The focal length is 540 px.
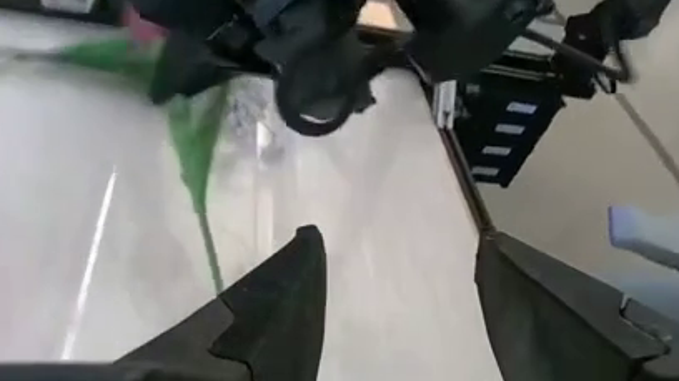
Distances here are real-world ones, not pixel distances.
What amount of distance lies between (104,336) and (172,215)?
11.3 cm

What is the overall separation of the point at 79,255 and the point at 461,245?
1.057 feet

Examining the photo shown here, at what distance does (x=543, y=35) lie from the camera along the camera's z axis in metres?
0.780

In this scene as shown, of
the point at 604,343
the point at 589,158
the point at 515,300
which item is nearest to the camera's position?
the point at 604,343

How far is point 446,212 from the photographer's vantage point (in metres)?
0.532

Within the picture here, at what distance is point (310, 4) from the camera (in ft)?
0.866

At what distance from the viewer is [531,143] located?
2.645ft

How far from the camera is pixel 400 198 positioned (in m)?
0.529

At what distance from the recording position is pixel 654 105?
2.695 meters

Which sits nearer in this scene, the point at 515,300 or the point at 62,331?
the point at 515,300

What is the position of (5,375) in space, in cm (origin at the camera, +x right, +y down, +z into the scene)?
(-2.2, 1.2, 3.6)

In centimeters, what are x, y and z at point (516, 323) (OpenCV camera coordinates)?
(2.9, 2.1, 8.7)

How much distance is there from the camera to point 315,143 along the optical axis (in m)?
0.553

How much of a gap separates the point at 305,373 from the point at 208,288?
34.3 cm

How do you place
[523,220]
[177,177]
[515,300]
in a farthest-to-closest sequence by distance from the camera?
[523,220], [177,177], [515,300]

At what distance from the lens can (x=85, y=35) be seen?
57.5cm

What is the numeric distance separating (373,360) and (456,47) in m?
0.254

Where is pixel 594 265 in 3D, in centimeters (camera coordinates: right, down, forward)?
(85.1, 24.8, 177.6)

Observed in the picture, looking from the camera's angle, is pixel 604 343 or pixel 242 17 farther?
pixel 242 17

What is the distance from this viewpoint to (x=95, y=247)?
41.1cm

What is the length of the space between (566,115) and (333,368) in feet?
7.569

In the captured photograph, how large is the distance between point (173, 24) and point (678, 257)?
808mm

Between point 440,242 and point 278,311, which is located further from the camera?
point 440,242
